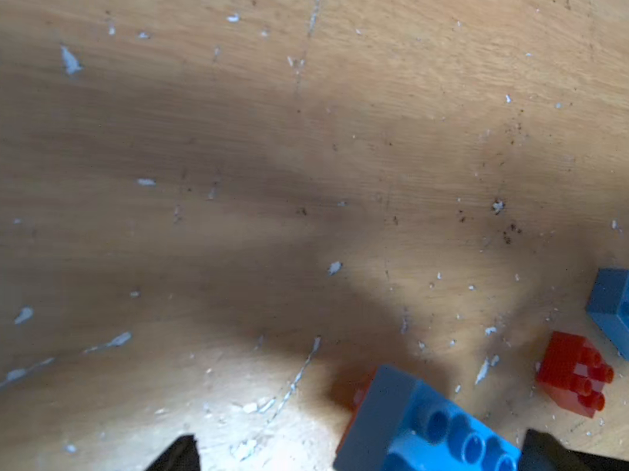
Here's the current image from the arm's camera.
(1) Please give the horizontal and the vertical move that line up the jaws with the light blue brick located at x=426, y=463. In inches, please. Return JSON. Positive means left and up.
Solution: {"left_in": -0.8, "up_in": -0.7}
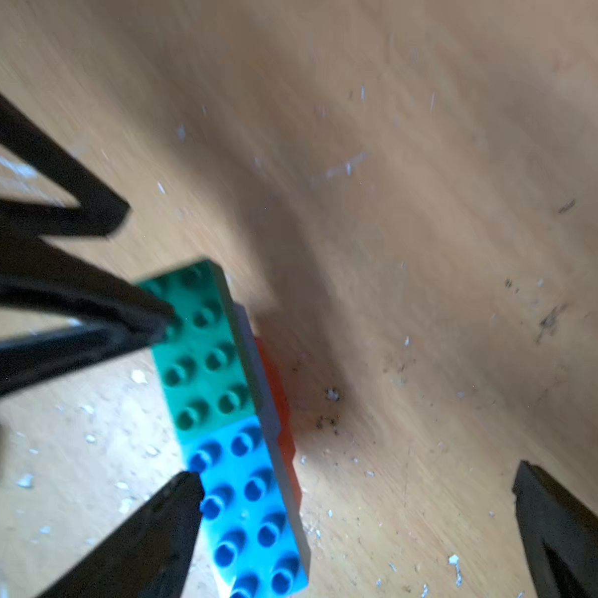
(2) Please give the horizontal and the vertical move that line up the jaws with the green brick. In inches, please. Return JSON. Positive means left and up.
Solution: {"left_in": 2.1, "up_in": 0.6}
